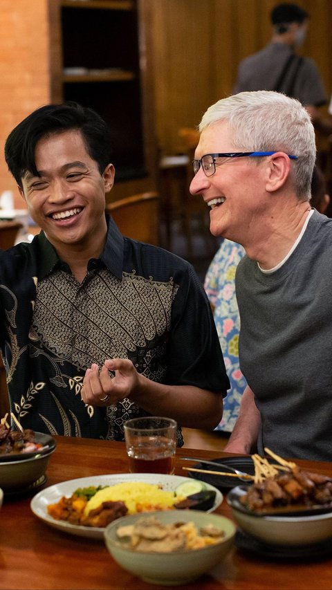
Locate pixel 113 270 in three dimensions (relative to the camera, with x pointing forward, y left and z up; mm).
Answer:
(2180, 130, 62)

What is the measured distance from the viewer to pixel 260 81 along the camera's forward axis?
24.7 ft

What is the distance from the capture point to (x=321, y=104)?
793 centimetres

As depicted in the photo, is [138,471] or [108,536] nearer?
[108,536]

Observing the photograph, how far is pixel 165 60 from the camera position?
12.2 m

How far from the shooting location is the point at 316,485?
1280 mm

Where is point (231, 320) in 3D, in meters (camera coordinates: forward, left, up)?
(3.01, -0.23, -0.09)

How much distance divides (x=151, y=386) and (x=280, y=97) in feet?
2.39

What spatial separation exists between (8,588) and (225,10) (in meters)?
12.0

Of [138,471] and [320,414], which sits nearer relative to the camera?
[138,471]

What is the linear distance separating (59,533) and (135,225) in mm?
2718

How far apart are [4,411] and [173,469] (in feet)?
8.45

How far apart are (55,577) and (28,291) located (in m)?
1.06

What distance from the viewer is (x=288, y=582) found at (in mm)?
1189

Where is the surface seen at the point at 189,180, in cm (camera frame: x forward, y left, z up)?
(949, -25, 124)

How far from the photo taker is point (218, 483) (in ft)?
4.96

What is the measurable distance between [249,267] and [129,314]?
1.04ft

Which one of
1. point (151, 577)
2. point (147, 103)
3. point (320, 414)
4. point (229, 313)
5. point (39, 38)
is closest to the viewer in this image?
point (151, 577)

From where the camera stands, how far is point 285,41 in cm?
757

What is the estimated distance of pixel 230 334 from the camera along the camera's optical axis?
3.00 meters

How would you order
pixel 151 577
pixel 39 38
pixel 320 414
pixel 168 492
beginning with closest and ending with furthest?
pixel 151 577 < pixel 168 492 < pixel 320 414 < pixel 39 38

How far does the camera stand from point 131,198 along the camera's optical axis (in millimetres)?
3957
